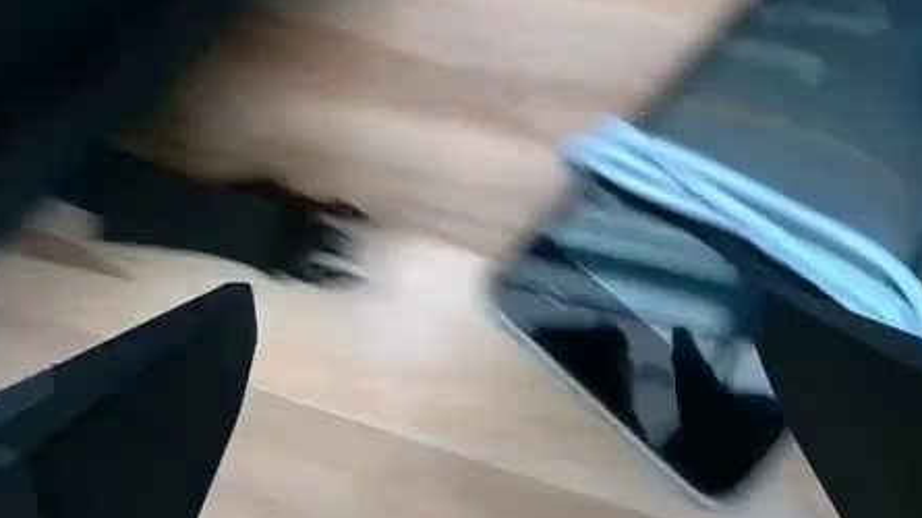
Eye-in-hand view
The side-to-side move that centers the gripper on the dark phone-like slab near (784, 183) is 7.5 cm right.
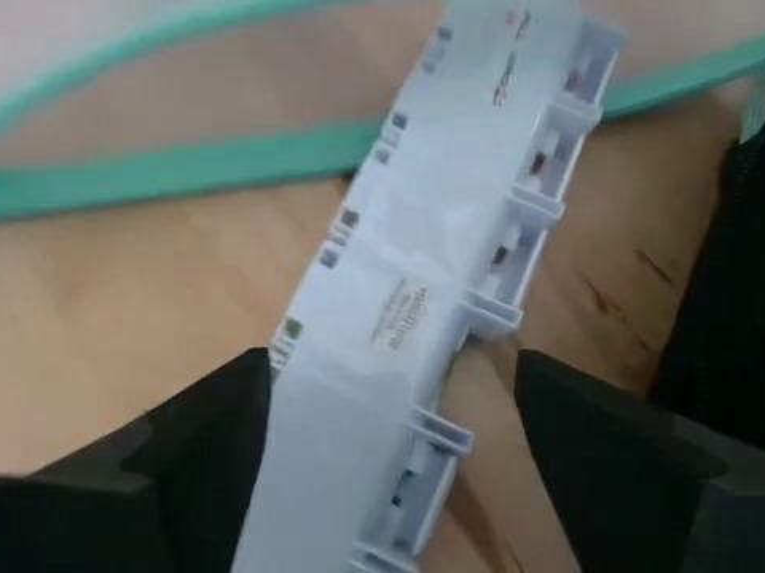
The side-to-side move that centers the gripper on the long white pill box near (432, 271) is 1.0 cm right.
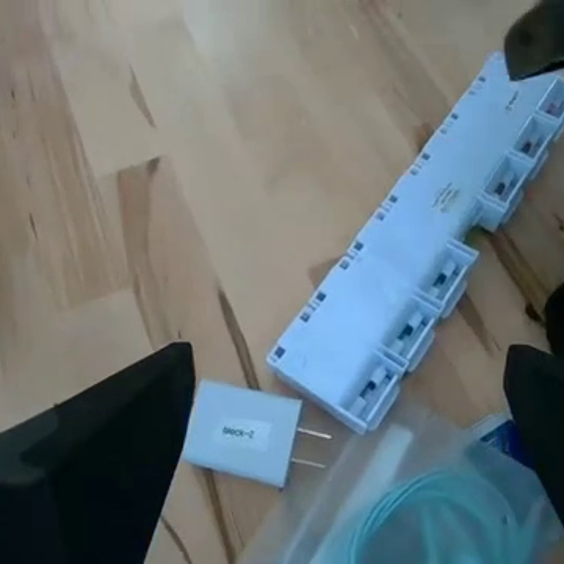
The side-to-side move that centers the gripper on the white plug adapter near (249, 439) is 3.5 cm left.
